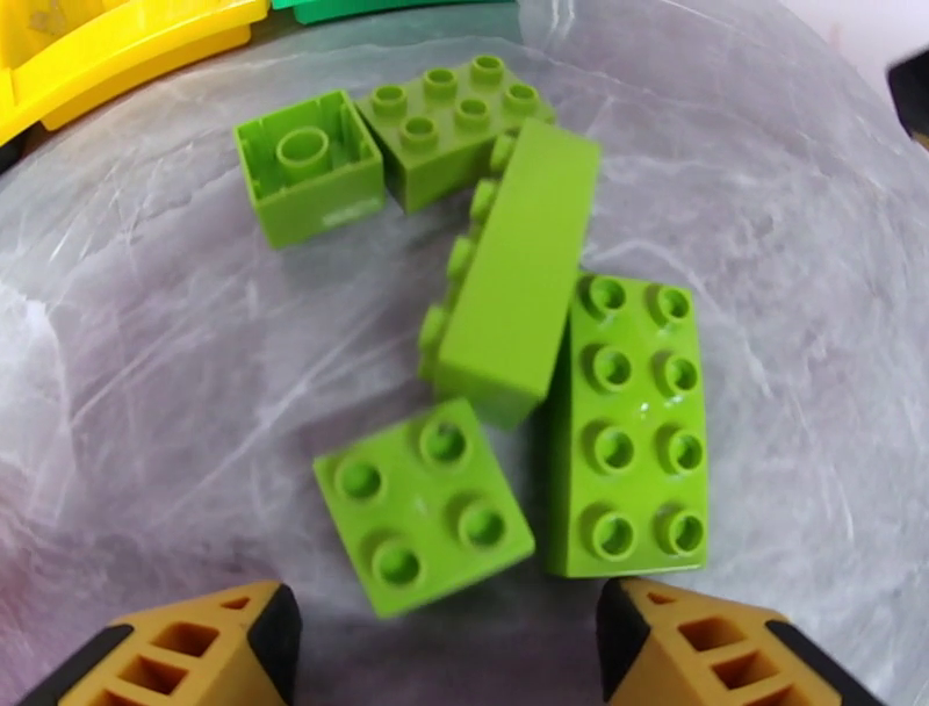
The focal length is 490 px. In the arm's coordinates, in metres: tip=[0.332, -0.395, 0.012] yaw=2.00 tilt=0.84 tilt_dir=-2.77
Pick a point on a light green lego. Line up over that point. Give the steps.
Light green lego: pixel (427, 516)
Where the gripper would land: (459, 599)
Gap right in the picture ≈ -0.007 m
Gap up in the picture ≈ 0.018 m
Picture right, in the arm's axes = (cos(yaw), sin(yaw)) = (cos(2.00), sin(2.00)) = (-0.416, 0.909)
Picture up, in the arm's axes = (-sin(yaw), cos(yaw)) = (-0.909, -0.416)
Move = gap right × picture right + gap up × picture up = -0.007 × (-0.416, 0.909) + 0.018 × (-0.909, -0.416) = (-0.013, -0.014) m
Target = tip + move = (0.332, -0.395) + (-0.013, -0.014) = (0.319, -0.409) m
Length of the move = √((-0.013)² + (-0.014)²) = 0.019 m
Lined up before moving (within 0.02 m)? 0.019 < 0.02, so yes
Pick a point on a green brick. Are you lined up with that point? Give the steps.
Green brick: pixel (311, 158)
Where the gripper would land: (459, 599)
Gap right in the picture ≈ -0.036 m
Gap up in the picture ≈ 0.096 m
Picture right, in the arm's axes = (cos(yaw), sin(yaw)) = (cos(2.00), sin(2.00)) = (-0.416, 0.909)
Picture up, in the arm's axes = (-sin(yaw), cos(yaw)) = (-0.909, -0.416)
Move = gap right × picture right + gap up × picture up = -0.036 × (-0.416, 0.909) + 0.096 × (-0.909, -0.416) = (-0.072, -0.073) m
Target = tip + move = (0.332, -0.395) + (-0.072, -0.073) = (0.260, -0.468) m
Length of the move = √((-0.072)² + (-0.073)²) = 0.103 m
Lined up (within 0.02 m)? 0.103 ≥ 0.02, so no
